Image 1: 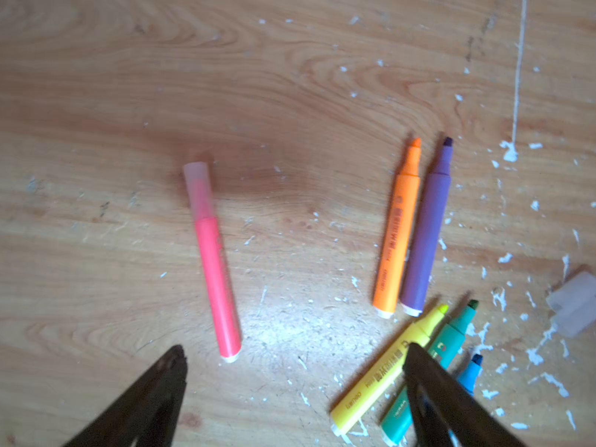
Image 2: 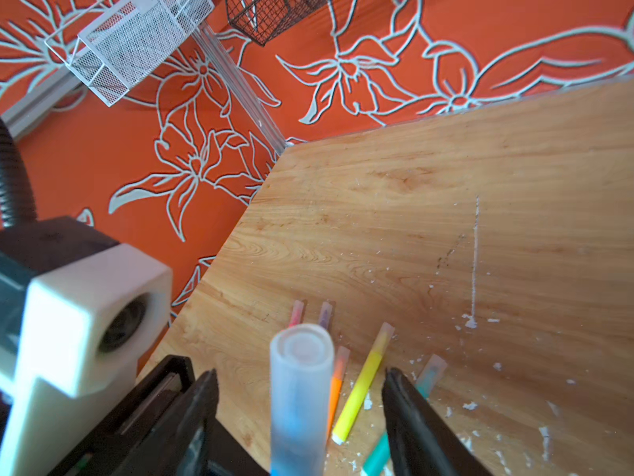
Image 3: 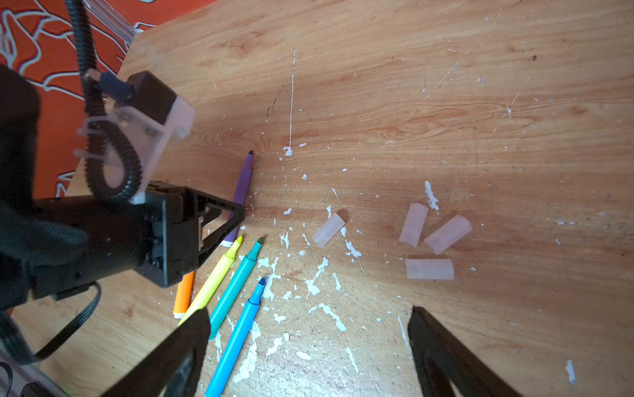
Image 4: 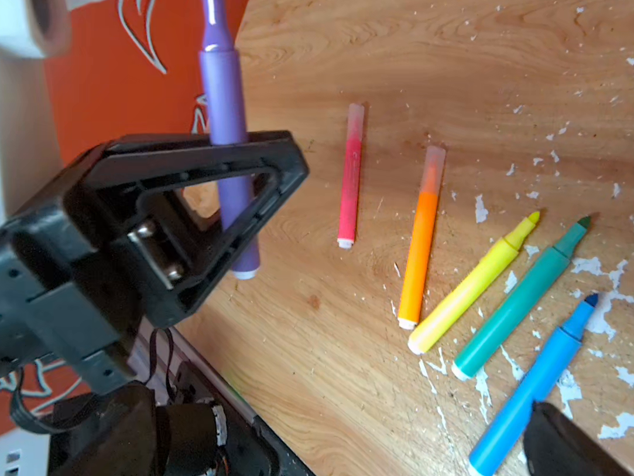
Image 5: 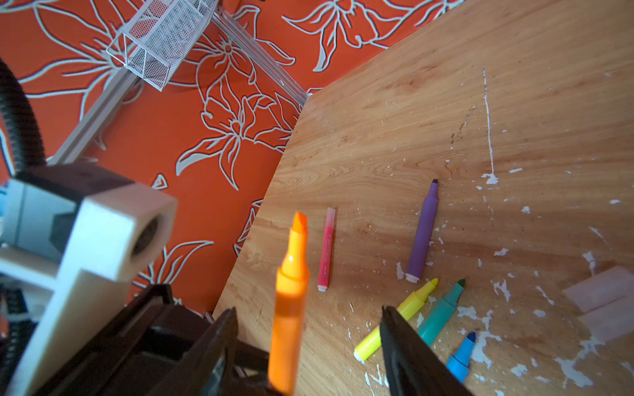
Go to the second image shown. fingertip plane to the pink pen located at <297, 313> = 26.3 centimeters
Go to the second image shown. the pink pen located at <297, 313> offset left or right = Left by 1.0 centimeters
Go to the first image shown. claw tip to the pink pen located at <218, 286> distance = 9.4 centimeters
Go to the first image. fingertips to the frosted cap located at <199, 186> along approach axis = 9.8 centimeters
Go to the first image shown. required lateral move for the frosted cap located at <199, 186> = Left
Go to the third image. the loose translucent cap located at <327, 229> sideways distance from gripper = Right by 1.7 centimeters
